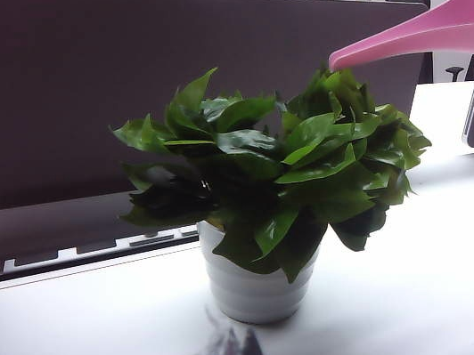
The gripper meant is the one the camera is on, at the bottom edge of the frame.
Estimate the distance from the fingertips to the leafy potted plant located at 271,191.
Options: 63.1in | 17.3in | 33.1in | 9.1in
9.1in
